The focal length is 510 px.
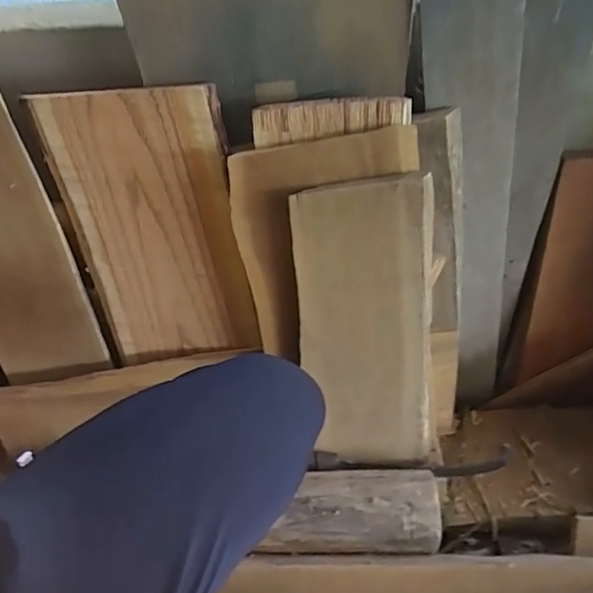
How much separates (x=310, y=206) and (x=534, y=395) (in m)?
0.667

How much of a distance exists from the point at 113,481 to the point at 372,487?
43.3 cm

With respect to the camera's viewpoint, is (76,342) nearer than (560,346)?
Yes

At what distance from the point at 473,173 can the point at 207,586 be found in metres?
0.591

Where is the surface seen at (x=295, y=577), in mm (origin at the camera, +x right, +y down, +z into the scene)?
(-2, 389, 701)

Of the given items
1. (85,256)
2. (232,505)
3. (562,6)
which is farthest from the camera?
(85,256)

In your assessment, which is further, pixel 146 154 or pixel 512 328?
pixel 512 328

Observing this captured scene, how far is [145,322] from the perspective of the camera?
0.761 meters

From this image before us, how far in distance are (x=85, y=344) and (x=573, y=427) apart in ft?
2.847

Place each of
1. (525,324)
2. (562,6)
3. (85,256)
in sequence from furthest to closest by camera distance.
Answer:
(525,324) → (85,256) → (562,6)

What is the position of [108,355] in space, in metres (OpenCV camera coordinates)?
(-0.290, 0.091, 0.783)

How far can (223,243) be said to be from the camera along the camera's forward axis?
0.674m

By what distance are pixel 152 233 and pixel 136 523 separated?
39.0 centimetres

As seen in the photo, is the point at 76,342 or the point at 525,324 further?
the point at 525,324

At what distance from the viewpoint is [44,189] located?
2.161 ft

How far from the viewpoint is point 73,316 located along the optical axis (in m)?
0.725

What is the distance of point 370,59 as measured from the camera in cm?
58.9

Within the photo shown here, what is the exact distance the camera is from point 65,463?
42.9 centimetres

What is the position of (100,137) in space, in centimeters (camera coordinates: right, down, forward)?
(-23.5, -19.0, 60.5)

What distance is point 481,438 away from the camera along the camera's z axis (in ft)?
3.164

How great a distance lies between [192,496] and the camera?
40.8 cm

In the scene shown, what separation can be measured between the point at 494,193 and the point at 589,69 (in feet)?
0.615

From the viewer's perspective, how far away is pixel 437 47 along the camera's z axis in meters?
0.565
